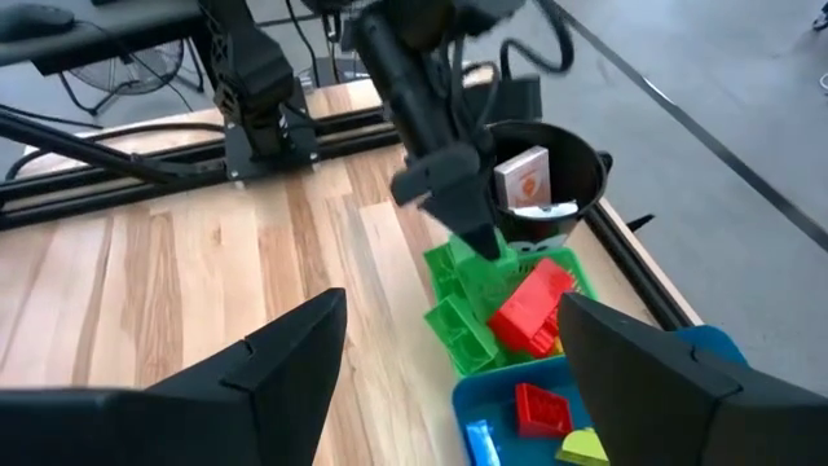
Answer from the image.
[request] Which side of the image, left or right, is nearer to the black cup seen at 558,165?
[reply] right
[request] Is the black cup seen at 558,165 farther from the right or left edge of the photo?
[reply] left
